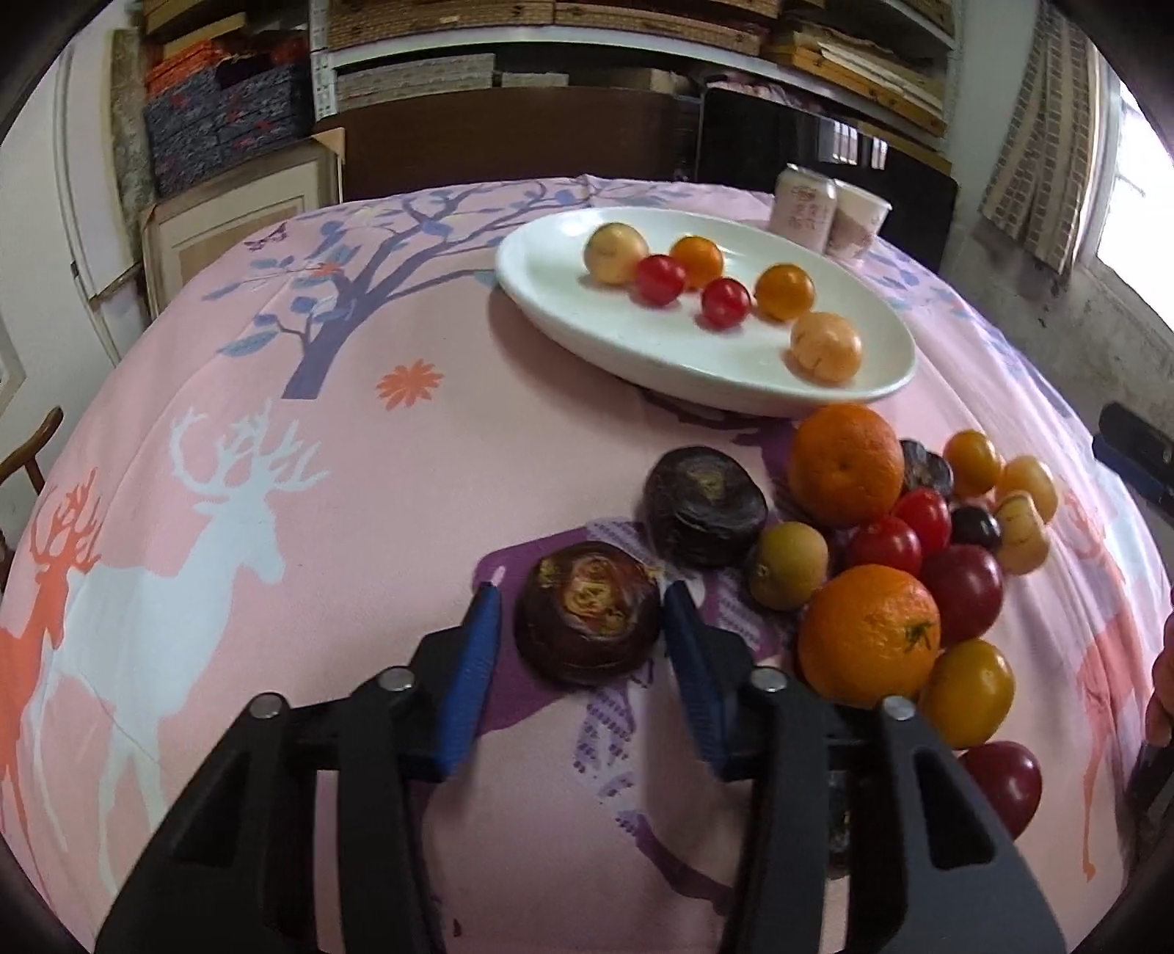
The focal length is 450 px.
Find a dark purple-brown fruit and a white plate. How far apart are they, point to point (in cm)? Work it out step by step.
Dark purple-brown fruit: pixel (588, 604), depth: about 11.1 cm
White plate: pixel (715, 376), depth: about 15.3 cm
Difference across the image: about 8.3 cm
Depth difference = 15.3 - 11.1 = 4.2 cm
Total distance = sqrt(difference across the image^2 + depth difference^2) = sqrt(8.3^2 + 4.2^2) = 9.3 cm
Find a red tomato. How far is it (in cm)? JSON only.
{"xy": [886, 541], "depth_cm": 12.5}
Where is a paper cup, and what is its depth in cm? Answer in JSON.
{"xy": [862, 213], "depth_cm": 33.2}
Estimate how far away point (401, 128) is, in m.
0.75
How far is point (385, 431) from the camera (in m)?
0.18
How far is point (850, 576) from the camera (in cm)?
11.2
